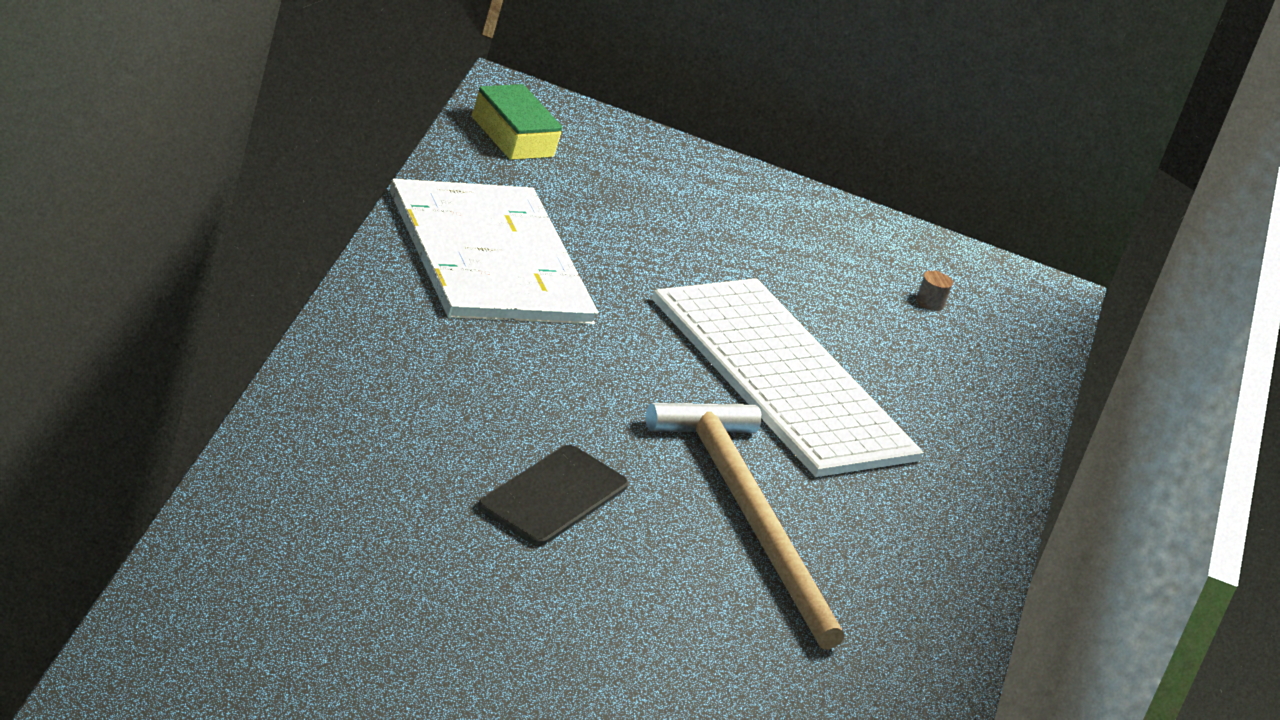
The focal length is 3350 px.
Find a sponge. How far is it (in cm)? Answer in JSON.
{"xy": [516, 121], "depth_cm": 352.9}
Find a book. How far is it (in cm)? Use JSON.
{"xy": [492, 252], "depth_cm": 334.4}
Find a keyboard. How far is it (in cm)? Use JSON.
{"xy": [787, 377], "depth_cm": 329.3}
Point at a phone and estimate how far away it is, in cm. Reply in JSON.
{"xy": [553, 494], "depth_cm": 303.3}
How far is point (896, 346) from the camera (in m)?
3.434
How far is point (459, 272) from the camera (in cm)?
329.6
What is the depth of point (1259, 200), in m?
2.833
